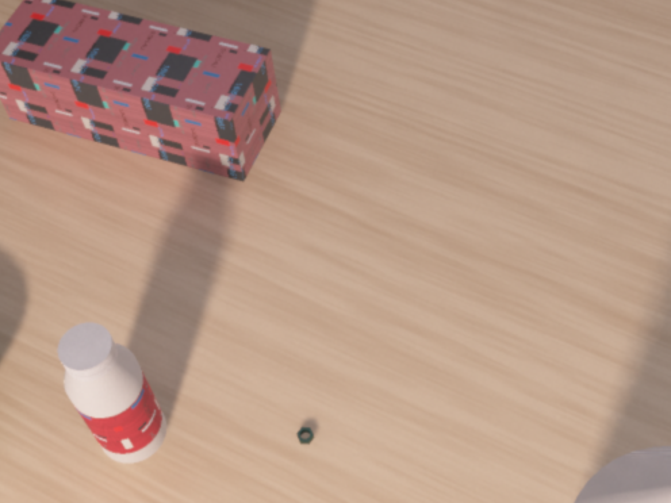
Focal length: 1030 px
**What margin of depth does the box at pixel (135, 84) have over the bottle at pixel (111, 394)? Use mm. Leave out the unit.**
155

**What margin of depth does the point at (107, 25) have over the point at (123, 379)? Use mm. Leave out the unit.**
188

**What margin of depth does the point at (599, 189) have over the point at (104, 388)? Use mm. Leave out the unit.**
166

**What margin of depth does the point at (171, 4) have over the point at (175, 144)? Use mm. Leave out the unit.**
121

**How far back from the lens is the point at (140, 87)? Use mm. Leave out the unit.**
745

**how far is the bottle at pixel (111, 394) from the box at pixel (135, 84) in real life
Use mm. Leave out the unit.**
254

